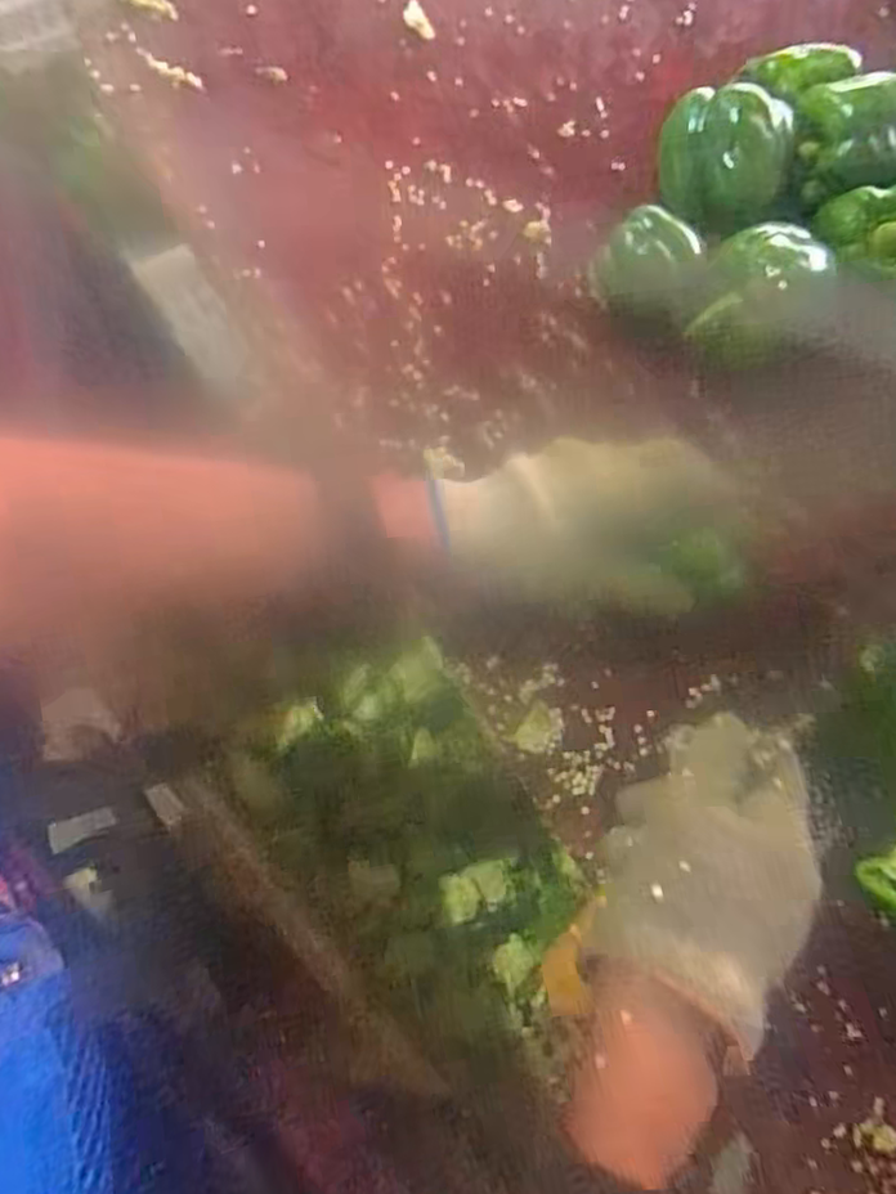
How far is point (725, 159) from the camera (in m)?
0.444
